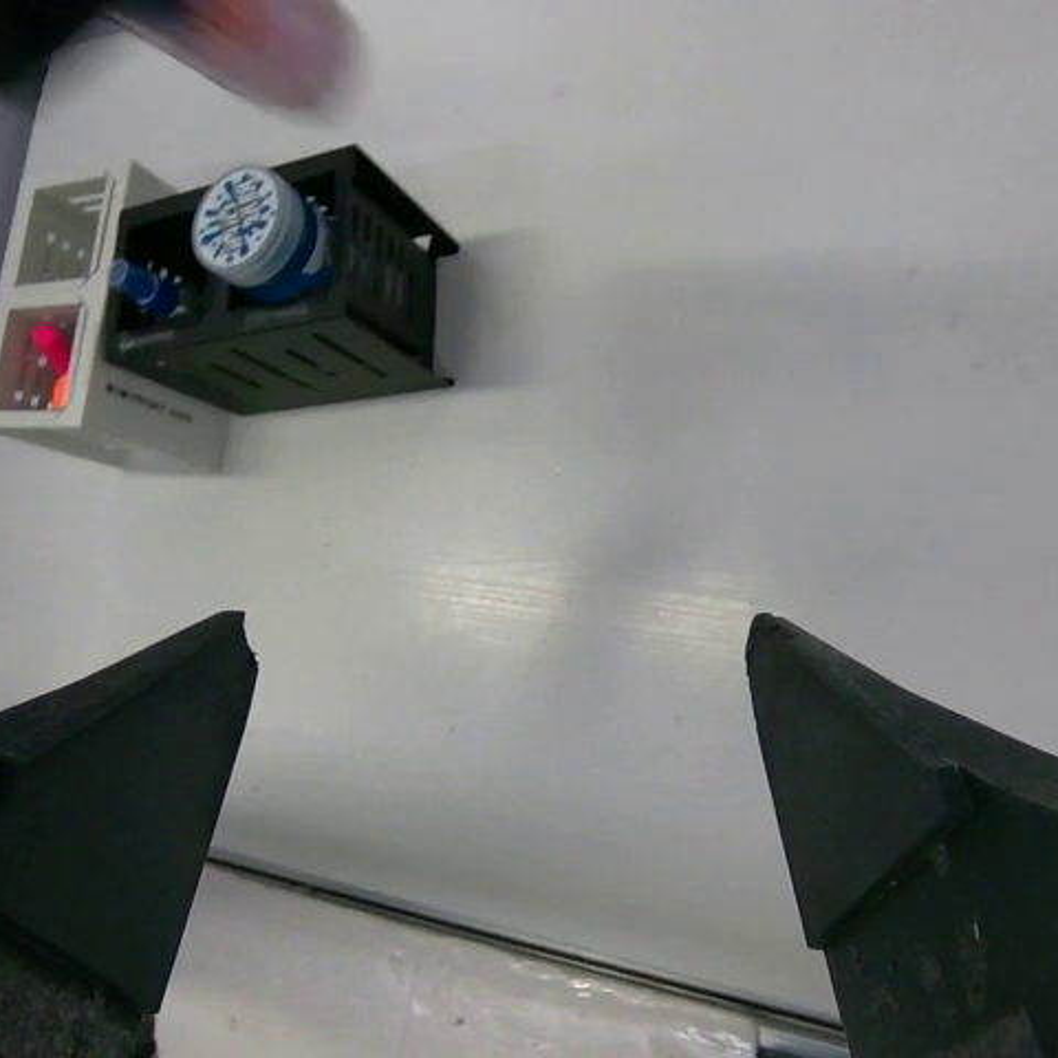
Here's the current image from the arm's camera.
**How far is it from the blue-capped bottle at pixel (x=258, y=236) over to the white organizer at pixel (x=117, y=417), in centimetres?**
19.5 centimetres

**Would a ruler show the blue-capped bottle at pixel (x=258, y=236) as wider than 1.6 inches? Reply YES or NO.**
YES

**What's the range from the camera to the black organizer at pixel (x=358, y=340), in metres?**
0.509 metres from the camera.

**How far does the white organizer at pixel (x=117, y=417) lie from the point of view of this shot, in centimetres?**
About 57.7 centimetres.

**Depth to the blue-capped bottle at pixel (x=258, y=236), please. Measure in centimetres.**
It's about 46.0 centimetres away.

